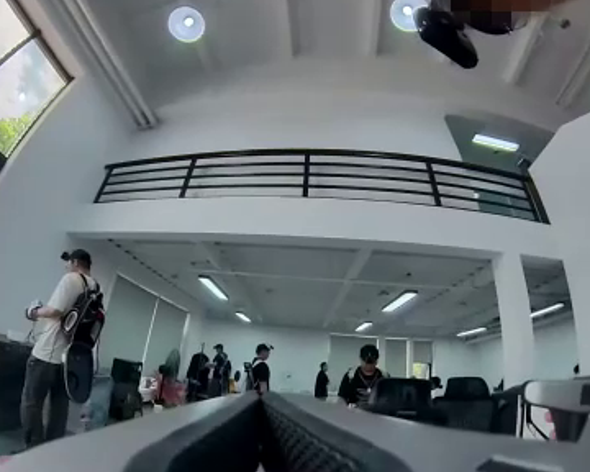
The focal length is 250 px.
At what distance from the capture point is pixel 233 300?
5272 millimetres

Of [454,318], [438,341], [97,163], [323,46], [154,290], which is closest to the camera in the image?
[97,163]

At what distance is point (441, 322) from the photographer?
17.887 feet

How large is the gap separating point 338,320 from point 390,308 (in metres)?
2.214

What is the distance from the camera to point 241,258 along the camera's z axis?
3.487 meters

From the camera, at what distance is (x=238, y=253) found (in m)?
3.348

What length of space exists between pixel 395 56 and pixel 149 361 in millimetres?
7884

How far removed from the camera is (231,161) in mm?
3162

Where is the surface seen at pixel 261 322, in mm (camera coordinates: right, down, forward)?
(-925, 2458, 6701)

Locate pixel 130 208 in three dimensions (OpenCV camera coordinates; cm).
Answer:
(-197.1, -38.1, 259.7)

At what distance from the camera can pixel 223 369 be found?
5343 mm

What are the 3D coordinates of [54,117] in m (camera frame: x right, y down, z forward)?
(-3.031, -1.716, 2.221)

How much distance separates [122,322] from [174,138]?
3.364 meters

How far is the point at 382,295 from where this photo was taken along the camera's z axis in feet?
13.922

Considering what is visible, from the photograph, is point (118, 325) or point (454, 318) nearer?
point (118, 325)

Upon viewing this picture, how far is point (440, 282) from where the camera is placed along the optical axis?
365.6 centimetres

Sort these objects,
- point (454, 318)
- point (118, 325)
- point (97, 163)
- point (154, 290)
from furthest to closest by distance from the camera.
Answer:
point (454, 318) > point (154, 290) > point (118, 325) > point (97, 163)

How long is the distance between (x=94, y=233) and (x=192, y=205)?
144.5cm

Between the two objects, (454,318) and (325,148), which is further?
(454,318)

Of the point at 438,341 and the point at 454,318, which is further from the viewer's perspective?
the point at 438,341

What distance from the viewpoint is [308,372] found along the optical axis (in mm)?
6081

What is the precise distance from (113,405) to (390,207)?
460.5 centimetres

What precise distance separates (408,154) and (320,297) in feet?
9.666
